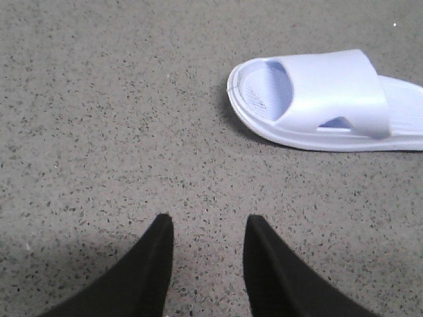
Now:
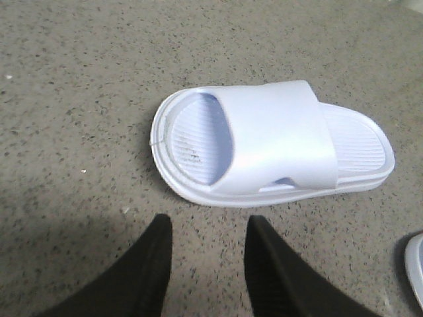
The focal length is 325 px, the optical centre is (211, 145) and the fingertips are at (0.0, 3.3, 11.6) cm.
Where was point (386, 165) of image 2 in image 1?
out of view
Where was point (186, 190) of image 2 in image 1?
[254, 122]
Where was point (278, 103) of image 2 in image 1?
[333, 63]
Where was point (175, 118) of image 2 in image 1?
[245, 76]
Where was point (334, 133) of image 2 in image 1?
[392, 100]
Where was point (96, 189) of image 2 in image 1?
[187, 124]
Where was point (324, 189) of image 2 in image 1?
[381, 141]
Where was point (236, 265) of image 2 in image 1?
[299, 190]
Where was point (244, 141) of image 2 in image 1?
[302, 88]
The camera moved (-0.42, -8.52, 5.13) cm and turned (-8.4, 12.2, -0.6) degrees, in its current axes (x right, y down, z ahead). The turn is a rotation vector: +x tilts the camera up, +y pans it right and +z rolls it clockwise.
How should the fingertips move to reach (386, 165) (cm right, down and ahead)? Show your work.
Same point in image 1: out of view, so can't triangulate
Estimated depth: about 29.3 cm
Right of the camera: about 15.5 cm
Down from the camera: about 1.8 cm
From the fingertips = (right, down, depth) - fingertips = (15.5, 1.8, 29.3) - (0.0, 3.3, 11.6) = (15.5, -1.5, 17.7) cm
Between the fingers? no
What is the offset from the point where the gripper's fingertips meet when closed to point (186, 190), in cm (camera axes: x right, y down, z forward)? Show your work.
Same point in image 1: (254, 122)
Lens distortion: small
Without the rotation = (254, 122) rotated by (8.4, -12.2, 0.6) degrees = (185, 73)
Shift in y = 73 - 190 = -117 px
Pixels from centre = 73 - 145 = -72 px
Depth = (focal length * move down - pixels from centre * move ahead) / shift = (325 * (-8.52) - (-72) * 5.13) / (-117) = (-2769 - (-369.36)) / (-117) = -2399.64 / (-117) = 20.5 cm
Right of the camera = (x - centre x) * depth / focal length = (186 - 211) * 20.5 / 325 = -1.6 cm
Down from the camera = (y - centre y) * depth / focal length = (190 - 145) * 20.5 / 325 = 2.8 cm
From the fingertips = (right, down, depth) - fingertips = (-1.6, 2.8, 20.5) - (0.0, 3.3, 11.6) = (-1.6, -0.5, 8.9) cm
Between the fingers? no
